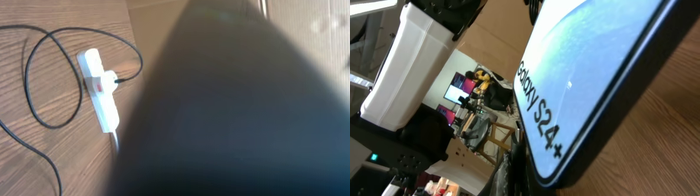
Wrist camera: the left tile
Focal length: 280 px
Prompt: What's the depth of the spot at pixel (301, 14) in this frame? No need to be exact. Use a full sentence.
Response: The range from the camera to the spot at pixel (301, 14) is 828 millimeters.

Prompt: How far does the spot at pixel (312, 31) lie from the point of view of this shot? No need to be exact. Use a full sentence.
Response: Along the camera's viewing axis, the spot at pixel (312, 31) is 837 millimeters out.

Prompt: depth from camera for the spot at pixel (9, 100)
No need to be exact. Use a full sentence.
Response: The spot at pixel (9, 100) sits 457 millimeters from the camera.

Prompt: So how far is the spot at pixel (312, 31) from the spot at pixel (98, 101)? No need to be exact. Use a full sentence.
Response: Measured in 3D, the distance from the spot at pixel (312, 31) to the spot at pixel (98, 101) is 656 millimeters.

